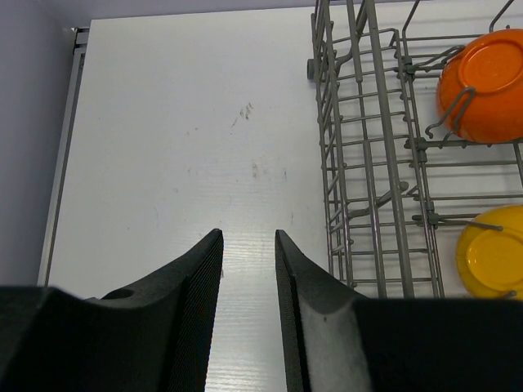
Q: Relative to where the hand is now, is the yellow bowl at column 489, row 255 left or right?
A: Pretty sure it's right.
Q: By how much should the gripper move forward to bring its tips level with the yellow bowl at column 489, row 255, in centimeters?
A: About 5.6 cm, forward only.
